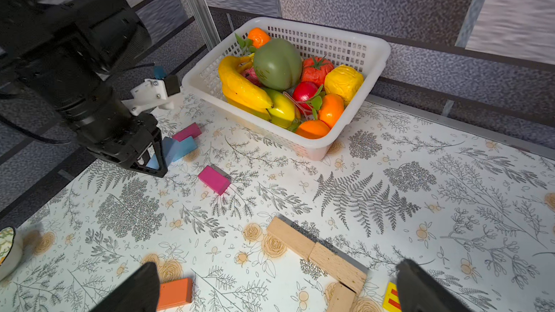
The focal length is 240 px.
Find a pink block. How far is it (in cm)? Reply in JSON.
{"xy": [211, 177], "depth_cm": 45.7}
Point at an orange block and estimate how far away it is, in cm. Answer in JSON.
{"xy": [175, 291], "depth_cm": 34.9}
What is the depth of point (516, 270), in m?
0.301
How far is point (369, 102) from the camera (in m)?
0.513
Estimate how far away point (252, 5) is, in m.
0.603
